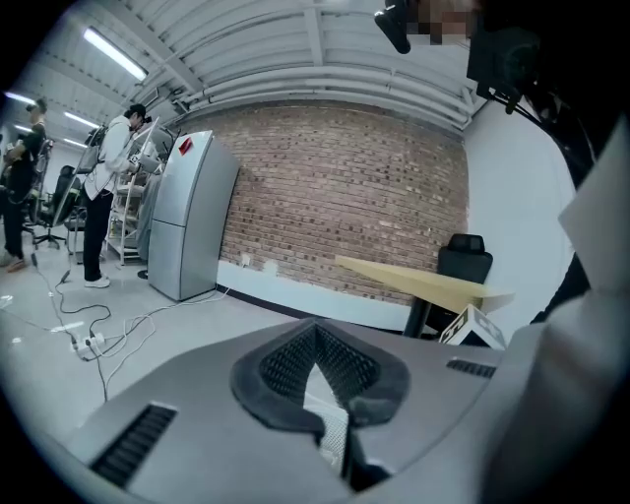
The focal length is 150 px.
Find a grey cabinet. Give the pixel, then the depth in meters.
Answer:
(186, 216), 0.975 meters

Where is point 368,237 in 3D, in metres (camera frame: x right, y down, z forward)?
(0.520, -0.114, 1.368)

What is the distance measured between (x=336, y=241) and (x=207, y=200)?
1273 millimetres

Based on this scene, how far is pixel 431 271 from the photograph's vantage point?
129.2 cm

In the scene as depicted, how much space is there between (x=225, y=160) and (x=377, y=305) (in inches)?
82.27

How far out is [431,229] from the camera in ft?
4.217

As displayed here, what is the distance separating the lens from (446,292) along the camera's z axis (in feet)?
0.656

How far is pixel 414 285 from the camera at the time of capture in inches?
10.57

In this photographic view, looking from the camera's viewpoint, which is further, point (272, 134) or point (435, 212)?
point (272, 134)

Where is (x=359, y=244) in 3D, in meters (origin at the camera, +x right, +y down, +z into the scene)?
(0.434, -0.048, 1.379)

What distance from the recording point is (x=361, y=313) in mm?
1368

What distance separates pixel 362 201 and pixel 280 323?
54.53 inches

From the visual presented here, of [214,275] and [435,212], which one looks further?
[214,275]

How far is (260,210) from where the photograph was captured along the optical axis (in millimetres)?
1492

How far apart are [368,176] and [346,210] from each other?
0.426 meters

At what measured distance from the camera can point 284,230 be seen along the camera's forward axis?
1462mm

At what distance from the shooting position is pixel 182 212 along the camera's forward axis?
3.113ft
